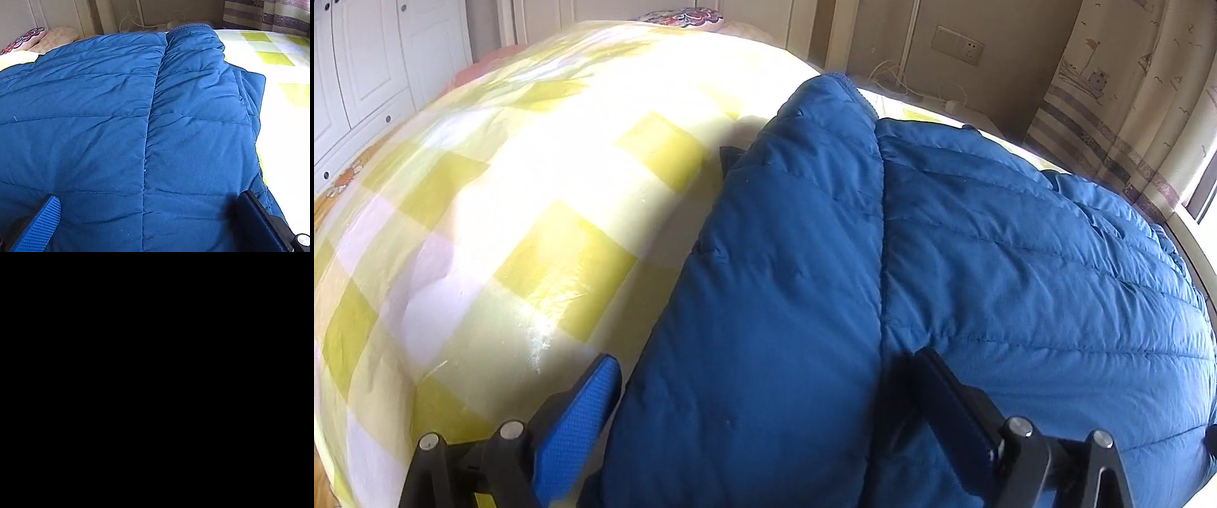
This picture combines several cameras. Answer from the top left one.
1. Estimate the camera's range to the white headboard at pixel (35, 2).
That's 1015 millimeters.
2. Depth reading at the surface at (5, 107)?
Somewhere near 161 millimeters.
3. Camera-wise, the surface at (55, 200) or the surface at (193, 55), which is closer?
The surface at (55, 200) is closer to the camera.
